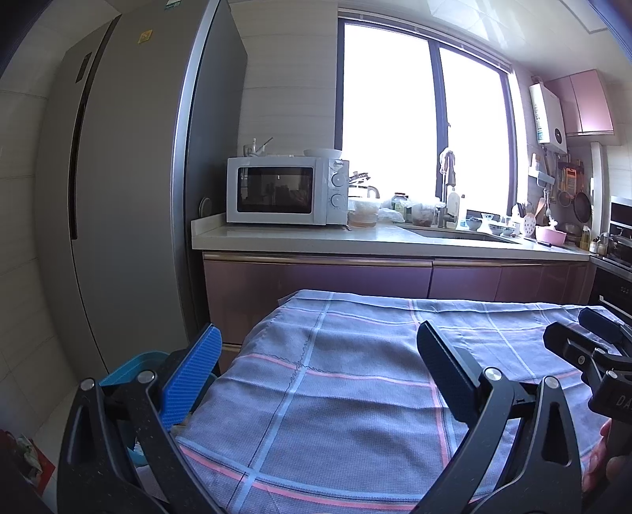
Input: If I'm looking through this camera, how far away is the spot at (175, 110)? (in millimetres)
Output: About 476 mm.
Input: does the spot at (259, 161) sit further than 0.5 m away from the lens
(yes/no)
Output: Yes.
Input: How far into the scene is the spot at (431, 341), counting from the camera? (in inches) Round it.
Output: About 4 in.
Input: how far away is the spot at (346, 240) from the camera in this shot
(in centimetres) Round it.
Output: About 68 cm.
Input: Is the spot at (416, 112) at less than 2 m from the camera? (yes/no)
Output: Yes.
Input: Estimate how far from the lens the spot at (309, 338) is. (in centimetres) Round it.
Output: About 33 cm.
